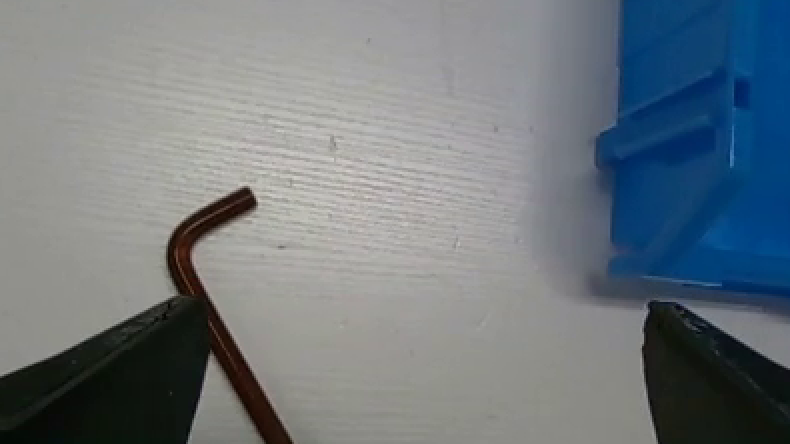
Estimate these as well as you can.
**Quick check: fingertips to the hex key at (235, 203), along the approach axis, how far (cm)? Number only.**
14.2

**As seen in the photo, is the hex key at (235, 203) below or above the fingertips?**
Above

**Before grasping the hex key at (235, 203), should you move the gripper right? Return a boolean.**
False

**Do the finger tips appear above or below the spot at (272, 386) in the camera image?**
Above

